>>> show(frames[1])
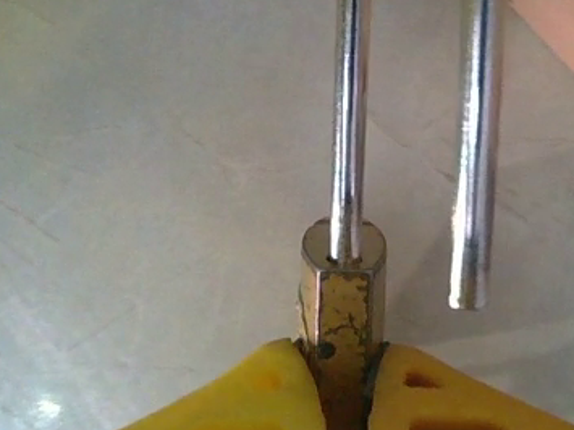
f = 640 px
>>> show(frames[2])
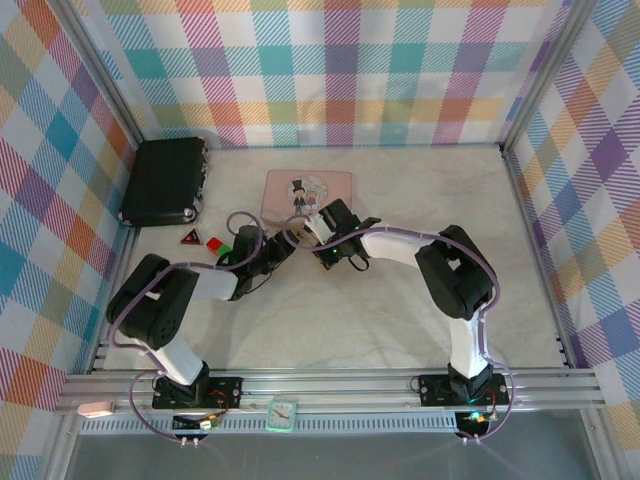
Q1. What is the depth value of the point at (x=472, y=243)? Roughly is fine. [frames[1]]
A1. 7 centimetres

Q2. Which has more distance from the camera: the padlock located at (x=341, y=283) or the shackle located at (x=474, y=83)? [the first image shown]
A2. The padlock

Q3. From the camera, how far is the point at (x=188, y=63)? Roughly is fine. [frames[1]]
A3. 12 centimetres

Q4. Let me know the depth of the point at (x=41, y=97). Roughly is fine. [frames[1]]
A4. 13 centimetres

